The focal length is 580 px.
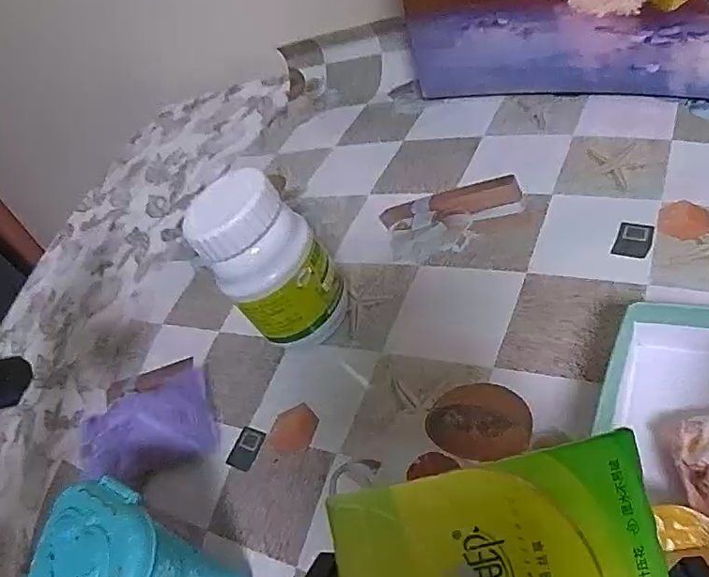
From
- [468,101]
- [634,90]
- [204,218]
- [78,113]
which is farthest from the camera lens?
[78,113]

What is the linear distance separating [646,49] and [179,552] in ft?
1.35

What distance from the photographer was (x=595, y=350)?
10.16 inches

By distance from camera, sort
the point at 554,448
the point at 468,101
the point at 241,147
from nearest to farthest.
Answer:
1. the point at 554,448
2. the point at 468,101
3. the point at 241,147

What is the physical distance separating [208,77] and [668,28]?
58.2 centimetres

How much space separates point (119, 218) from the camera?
612 mm

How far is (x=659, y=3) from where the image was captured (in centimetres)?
32.1

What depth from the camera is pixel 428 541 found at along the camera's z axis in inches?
3.89

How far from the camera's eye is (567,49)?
14.89 inches

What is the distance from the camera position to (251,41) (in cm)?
65.7

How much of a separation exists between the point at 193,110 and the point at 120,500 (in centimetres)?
59.8

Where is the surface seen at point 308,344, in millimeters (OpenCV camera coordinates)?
(-27, 32, 337)

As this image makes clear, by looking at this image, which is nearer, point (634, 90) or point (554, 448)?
point (554, 448)

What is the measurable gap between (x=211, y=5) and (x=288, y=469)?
22.90 inches

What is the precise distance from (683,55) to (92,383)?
1.651 feet

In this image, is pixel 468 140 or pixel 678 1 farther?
pixel 468 140

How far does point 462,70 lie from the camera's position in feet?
1.43

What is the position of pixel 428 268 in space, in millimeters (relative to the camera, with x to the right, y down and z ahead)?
(44, -12, 341)

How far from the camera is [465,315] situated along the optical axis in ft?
1.00

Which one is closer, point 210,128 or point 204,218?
point 204,218

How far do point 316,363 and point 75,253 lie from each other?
43.2 centimetres

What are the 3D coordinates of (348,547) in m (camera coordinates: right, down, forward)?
(-0.003, 0.049, 0.104)

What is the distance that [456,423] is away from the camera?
268 mm
